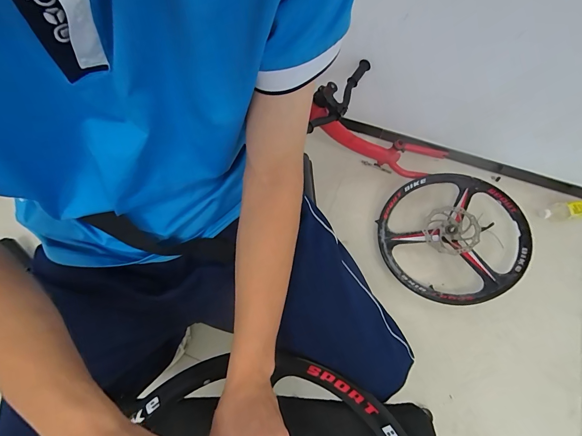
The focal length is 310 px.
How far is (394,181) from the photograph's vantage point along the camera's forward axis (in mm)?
1080

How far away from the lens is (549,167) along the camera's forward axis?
3.491 feet

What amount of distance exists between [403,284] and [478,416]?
377 millimetres

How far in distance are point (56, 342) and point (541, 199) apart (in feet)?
4.40

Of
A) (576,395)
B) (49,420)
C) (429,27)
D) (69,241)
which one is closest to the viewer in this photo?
(49,420)

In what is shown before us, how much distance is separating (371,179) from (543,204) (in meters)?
0.58

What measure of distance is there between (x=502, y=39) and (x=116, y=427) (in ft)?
2.62

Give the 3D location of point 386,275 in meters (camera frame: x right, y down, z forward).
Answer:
(0.300, 0.181, 0.981)

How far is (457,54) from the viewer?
0.68 meters

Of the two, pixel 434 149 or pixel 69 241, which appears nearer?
pixel 69 241

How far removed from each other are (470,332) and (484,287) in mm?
133

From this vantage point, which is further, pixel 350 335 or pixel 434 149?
pixel 434 149

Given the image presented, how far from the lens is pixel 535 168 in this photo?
1.08 metres

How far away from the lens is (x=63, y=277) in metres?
0.46

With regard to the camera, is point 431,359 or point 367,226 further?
point 367,226

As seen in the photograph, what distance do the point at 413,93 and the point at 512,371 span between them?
31.33 inches

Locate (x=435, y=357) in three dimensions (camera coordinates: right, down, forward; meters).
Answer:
(0.408, 0.395, 0.877)

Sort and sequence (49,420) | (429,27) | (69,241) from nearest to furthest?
(49,420)
(69,241)
(429,27)

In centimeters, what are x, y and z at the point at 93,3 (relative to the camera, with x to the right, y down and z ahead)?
(-12.2, -13.3, 19.3)

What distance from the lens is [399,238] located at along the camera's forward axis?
966 mm

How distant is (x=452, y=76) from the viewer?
69.9cm

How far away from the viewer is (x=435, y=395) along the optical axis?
0.85 meters

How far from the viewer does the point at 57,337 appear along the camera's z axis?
11.72 inches
